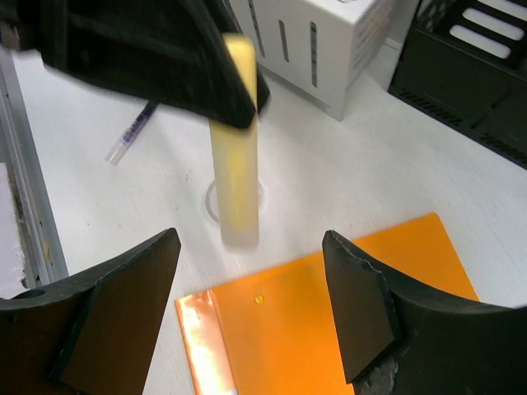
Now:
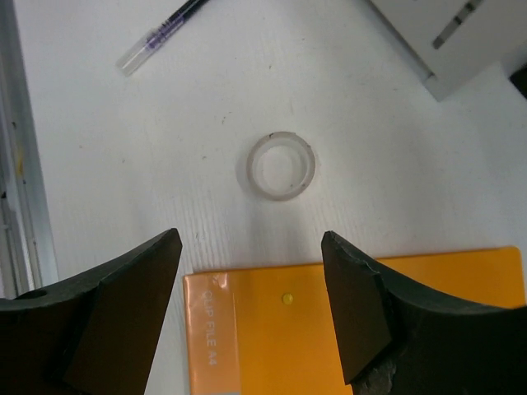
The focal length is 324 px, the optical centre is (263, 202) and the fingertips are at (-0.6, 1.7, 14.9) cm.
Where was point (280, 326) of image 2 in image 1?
[258, 324]
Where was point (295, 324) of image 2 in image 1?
[270, 319]
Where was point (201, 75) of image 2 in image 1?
[165, 150]
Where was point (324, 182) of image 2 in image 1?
[270, 203]
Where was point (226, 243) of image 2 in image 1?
[205, 268]
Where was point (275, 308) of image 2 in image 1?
[251, 309]
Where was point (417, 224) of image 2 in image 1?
[350, 215]
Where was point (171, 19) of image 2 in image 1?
[138, 119]
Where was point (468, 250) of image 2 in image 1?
[397, 225]
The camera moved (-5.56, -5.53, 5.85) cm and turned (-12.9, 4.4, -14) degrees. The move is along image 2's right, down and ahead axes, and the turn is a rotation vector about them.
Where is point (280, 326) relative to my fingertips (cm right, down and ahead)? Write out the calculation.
Same point in image 1: (258, 324)
Lens distortion: small
Without the rotation = (258, 324) rotated by (12.9, -4.4, 14) degrees = (215, 240)
Shift in y = 240 - 326 = -86 px
Pixels from centre = 240 - 202 = 38 px
Depth = (focal length * move down - pixels from centre * move ahead) / shift = (324 * (-5.53) - 38 * 5.85) / (-86) = (-1791.72 - 222.3) / (-86) = -2014.02 / (-86) = 23.4 cm
Right of the camera = (x - centre x) * depth / focal length = (280 - 263) * 23.4 / 324 = 1.2 cm
Down from the camera = (y - centre y) * depth / focal length = (326 - 202) * 23.4 / 324 = 9.0 cm
From the fingertips = (right, down, depth) - fingertips = (1.2, 9.0, 23.4) - (-0.6, 1.7, 14.9) = (1.8, 7.3, 8.5) cm
Would closing now pinch that exact spot? no
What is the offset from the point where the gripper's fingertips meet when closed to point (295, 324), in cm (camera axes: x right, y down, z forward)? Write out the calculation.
Same point in image 1: (270, 319)
Lens distortion: small
Without the rotation = (270, 319) rotated by (12.9, -4.4, 14) degrees = (227, 238)
Shift in y = 238 - 324 = -86 px
Pixels from centre = 238 - 202 = 36 px
Depth = (focal length * move down - pixels from centre * move ahead) / shift = (324 * (-5.53) - 36 * 5.85) / (-86) = (-1791.72 - 210.6) / (-86) = -2002.32 / (-86) = 23.3 cm
Right of the camera = (x - centre x) * depth / focal length = (295 - 263) * 23.3 / 324 = 2.3 cm
Down from the camera = (y - centre y) * depth / focal length = (324 - 202) * 23.3 / 324 = 8.8 cm
From the fingertips = (right, down, depth) - fingertips = (2.3, 8.8, 23.3) - (-0.6, 1.7, 14.9) = (2.9, 7.1, 8.4) cm
Would closing now pinch that exact spot? no
